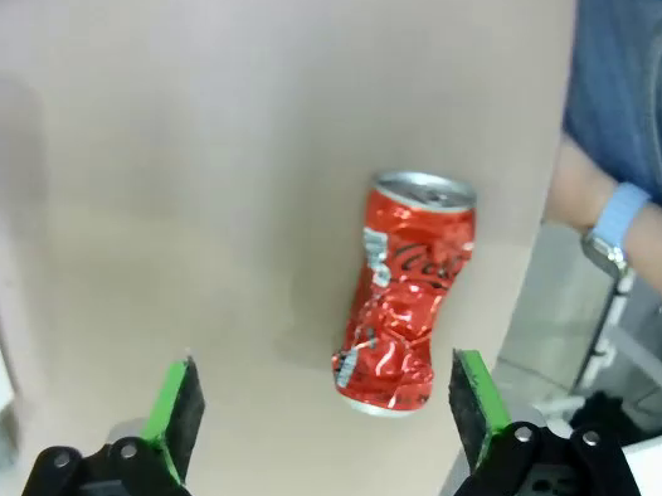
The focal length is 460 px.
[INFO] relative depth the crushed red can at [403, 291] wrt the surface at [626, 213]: -35 mm
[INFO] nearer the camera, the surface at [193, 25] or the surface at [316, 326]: the surface at [193, 25]
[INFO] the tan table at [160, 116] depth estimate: 203 mm
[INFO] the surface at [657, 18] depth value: 192 mm
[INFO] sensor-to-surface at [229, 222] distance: 227 mm
